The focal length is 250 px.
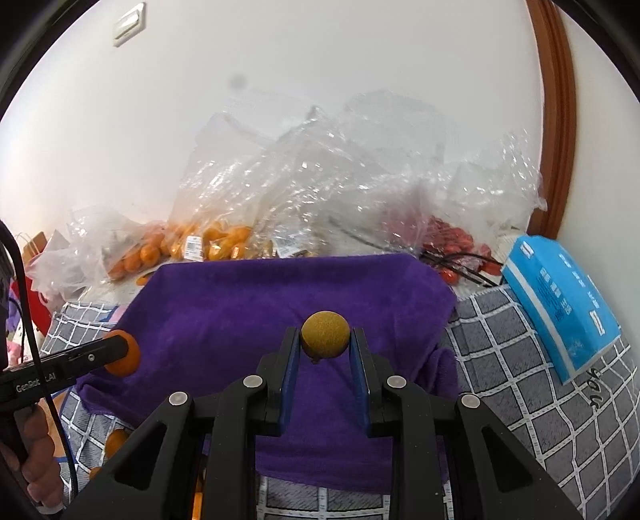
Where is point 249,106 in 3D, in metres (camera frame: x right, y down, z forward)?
(-0.117, -0.258, 0.308)

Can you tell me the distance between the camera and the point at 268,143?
30.2 cm

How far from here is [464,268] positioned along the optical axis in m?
0.25

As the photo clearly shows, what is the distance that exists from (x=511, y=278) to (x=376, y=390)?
0.24 m

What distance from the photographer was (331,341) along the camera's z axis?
0.11m

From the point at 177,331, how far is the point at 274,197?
206 mm

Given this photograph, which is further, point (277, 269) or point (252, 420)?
point (277, 269)

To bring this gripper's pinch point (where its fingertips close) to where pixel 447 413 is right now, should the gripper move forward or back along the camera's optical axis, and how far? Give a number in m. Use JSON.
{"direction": "back", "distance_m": 0.066}

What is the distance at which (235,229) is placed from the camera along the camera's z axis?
337mm

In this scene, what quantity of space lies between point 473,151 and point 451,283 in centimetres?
25.0

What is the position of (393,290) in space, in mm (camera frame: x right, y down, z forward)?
(69, 18, 242)

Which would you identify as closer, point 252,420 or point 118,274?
point 252,420

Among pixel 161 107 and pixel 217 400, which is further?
pixel 161 107

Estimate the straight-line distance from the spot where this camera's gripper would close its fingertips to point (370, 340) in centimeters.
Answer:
9.3

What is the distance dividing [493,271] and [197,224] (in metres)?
0.42

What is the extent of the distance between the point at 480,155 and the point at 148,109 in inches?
22.87

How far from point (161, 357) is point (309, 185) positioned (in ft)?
0.83

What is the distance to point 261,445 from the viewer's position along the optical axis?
0.465 feet

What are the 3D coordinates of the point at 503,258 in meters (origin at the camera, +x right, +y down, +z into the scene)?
(0.245, -0.019, 0.273)

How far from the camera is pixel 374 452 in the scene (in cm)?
13.0

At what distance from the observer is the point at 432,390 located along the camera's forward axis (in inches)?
5.56

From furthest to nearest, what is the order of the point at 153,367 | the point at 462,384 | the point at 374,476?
the point at 153,367
the point at 462,384
the point at 374,476

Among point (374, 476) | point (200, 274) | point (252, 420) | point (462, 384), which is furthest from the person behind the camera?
point (200, 274)

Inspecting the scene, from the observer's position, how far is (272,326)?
9.27 inches

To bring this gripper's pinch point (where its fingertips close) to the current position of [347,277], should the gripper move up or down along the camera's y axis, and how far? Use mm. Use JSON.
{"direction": "up", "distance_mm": 31}

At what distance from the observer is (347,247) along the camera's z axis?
290 millimetres

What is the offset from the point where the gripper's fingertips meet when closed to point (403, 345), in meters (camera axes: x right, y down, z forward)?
(0.064, 0.024, 0.061)
